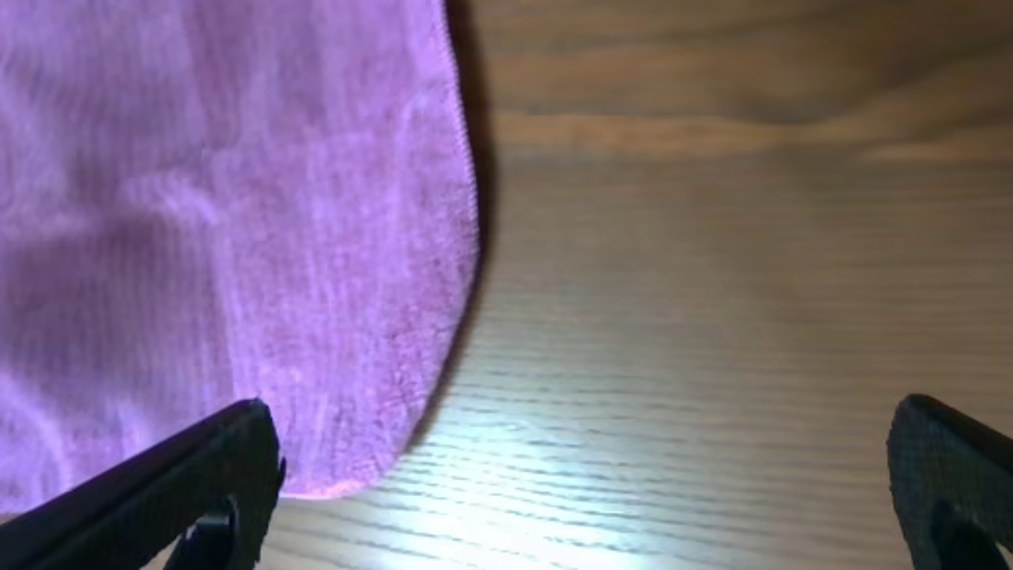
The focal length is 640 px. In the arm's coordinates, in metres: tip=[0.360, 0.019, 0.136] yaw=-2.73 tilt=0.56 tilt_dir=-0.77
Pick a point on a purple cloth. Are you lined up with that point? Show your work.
Purple cloth: pixel (214, 218)
Where the gripper would land: (665, 342)
Offset right in the image ≈ -0.199 m
Offset up in the image ≈ 0.050 m
Image right, in the arm's axes = (cos(yaw), sin(yaw)) = (cos(-2.73), sin(-2.73)) = (-0.916, -0.400)
Image up, in the arm's axes = (-sin(yaw), cos(yaw)) = (0.400, -0.916)
Move = offset right · image right + offset up · image up = -0.199 · (-0.916, -0.400) + 0.050 · (0.400, -0.916) = (0.202, 0.034) m
Target = tip + move = (0.360, 0.019) + (0.202, 0.034) = (0.562, 0.053) m
Distance to move = √(0.202² + 0.034²) = 0.205 m
Lined up (within 0.02 m)? 0.205 ≥ 0.02, so no
